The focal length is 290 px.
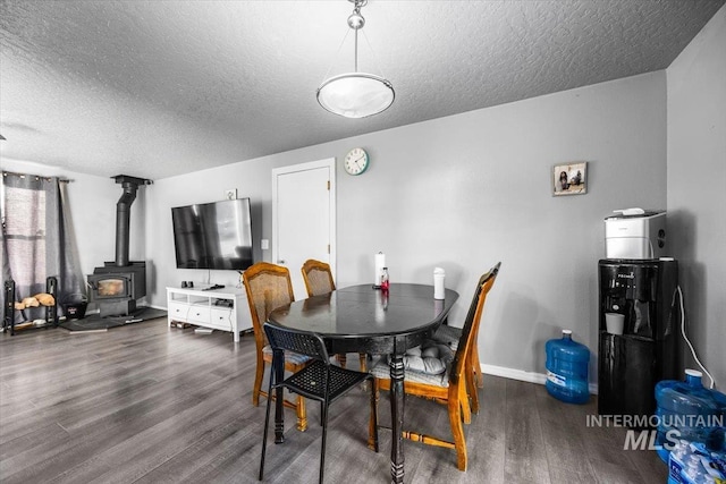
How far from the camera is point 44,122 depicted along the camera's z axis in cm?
289

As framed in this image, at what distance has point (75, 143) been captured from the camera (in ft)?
11.4

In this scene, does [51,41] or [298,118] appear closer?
[51,41]

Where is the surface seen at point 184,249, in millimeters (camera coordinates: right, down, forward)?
(-2785, 124, 4527)

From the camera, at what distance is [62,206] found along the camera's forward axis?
457 centimetres

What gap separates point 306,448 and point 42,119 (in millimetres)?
3814

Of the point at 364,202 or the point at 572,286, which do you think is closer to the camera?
the point at 572,286

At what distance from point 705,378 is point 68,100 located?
16.2 ft

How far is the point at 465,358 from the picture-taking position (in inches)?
61.4

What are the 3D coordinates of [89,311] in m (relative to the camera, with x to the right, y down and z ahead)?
(-4.61, 1.17, 4.89)

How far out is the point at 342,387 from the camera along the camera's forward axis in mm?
1362

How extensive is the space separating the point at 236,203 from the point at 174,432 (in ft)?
9.22

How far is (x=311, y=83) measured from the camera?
2.24 meters

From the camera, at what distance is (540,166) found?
2.47m

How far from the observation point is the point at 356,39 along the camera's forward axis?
67.7 inches

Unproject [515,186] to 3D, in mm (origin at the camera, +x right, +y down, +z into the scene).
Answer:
(1342, -489, 2555)

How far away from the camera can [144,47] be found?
180cm

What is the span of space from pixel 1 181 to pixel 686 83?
742cm

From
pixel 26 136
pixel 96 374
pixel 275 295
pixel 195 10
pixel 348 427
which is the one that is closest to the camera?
pixel 195 10

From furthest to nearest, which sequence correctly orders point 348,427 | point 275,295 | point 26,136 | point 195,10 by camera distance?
point 26,136
point 275,295
point 348,427
point 195,10

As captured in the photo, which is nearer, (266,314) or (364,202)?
(266,314)

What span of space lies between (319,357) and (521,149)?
2.42 m

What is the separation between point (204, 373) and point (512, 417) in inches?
100
